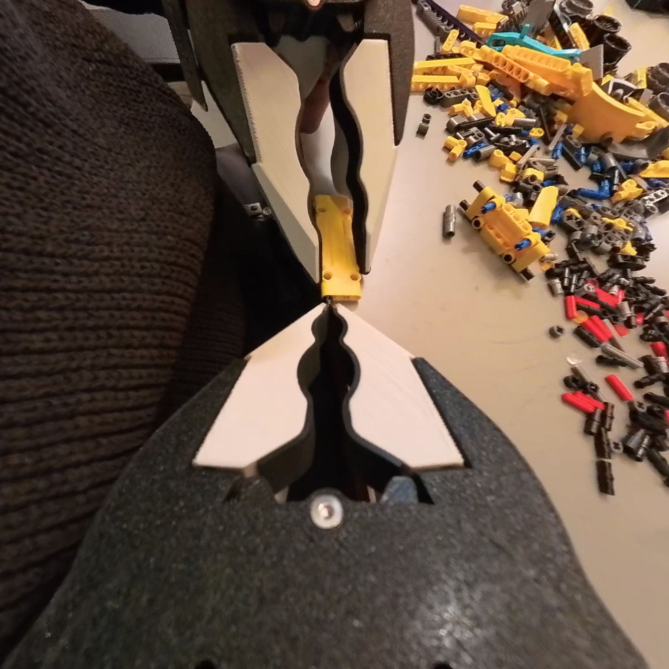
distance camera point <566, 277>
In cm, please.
18.9cm.
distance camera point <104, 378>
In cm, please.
7.4cm.
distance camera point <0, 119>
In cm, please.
7.5cm.
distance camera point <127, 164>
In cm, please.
10.1cm.
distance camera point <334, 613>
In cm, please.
4.1cm.
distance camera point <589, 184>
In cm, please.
23.4cm.
